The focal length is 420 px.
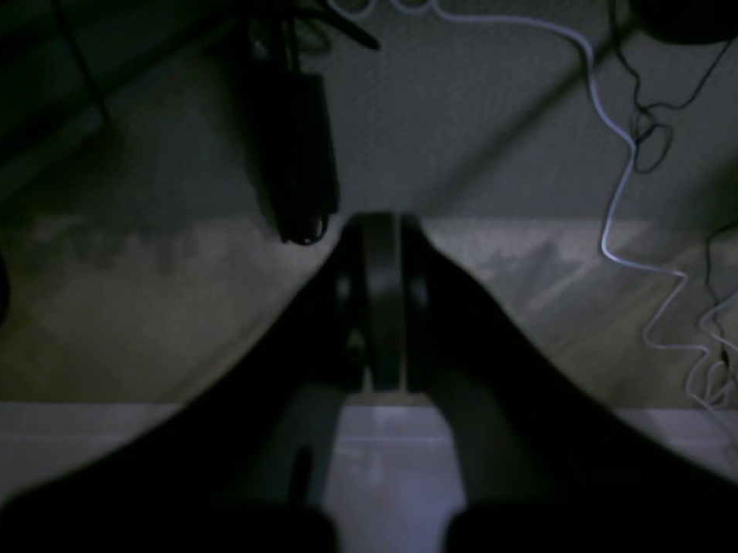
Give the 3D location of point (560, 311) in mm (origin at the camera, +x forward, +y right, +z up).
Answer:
(895, 420, -77)

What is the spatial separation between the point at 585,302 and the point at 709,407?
651 mm

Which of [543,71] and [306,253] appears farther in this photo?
[306,253]

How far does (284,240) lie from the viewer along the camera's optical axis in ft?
2.454

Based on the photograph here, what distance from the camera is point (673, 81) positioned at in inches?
23.13

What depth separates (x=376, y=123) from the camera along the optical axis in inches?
25.43

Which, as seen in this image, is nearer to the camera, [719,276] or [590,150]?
[590,150]

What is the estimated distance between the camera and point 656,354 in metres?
0.984

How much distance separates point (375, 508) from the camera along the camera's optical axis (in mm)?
960

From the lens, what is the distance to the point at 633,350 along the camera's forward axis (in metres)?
0.976

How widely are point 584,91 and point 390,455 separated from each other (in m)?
0.873

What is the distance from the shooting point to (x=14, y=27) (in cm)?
17.6

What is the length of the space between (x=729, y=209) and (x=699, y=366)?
49.5 cm

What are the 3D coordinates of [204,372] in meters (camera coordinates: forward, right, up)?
(1.060, -0.399, -0.235)

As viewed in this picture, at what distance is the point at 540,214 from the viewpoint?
743 millimetres

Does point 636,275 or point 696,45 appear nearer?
point 696,45

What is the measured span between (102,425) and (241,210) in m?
0.748
